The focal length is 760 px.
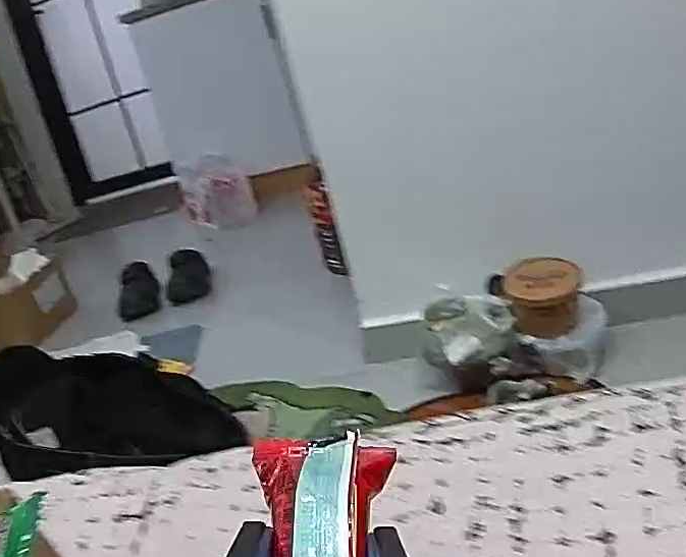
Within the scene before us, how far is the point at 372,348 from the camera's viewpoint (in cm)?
147.7

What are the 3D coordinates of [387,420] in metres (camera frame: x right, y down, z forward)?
(0.077, 0.239, 1.276)

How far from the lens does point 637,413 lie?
37.5cm

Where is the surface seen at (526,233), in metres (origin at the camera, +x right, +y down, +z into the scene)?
(0.332, -0.085, 1.359)

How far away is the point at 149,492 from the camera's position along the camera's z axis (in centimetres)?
44.6

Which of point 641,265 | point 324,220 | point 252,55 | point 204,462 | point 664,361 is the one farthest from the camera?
point 252,55

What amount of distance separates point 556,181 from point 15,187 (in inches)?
101.45

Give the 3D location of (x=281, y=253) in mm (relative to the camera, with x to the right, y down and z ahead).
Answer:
(-169, -72, 2113)

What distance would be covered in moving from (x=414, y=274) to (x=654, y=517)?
3.680 feet

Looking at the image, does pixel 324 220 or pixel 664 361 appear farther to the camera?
pixel 324 220

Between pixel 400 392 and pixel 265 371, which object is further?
pixel 265 371

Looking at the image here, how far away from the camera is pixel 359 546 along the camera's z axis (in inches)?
4.74

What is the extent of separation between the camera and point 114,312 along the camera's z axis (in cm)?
206.2

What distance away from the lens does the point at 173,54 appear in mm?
2500

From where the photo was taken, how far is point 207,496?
16.77 inches

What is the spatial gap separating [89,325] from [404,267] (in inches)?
40.33

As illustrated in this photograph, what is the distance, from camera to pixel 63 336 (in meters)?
2.020

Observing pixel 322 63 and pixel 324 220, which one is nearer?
pixel 322 63

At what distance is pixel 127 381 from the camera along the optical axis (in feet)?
4.026

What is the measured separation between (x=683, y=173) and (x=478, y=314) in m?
0.456

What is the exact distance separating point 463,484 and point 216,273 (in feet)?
5.913

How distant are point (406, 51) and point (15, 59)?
7.940 ft

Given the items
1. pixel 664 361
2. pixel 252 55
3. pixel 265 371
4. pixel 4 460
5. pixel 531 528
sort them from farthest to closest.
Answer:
pixel 252 55 > pixel 265 371 > pixel 664 361 > pixel 4 460 > pixel 531 528
